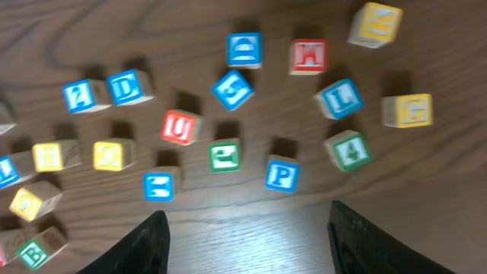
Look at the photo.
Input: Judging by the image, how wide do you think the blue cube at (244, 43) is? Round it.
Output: around 0.03 m
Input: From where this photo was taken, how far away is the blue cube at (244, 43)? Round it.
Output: around 0.24 m
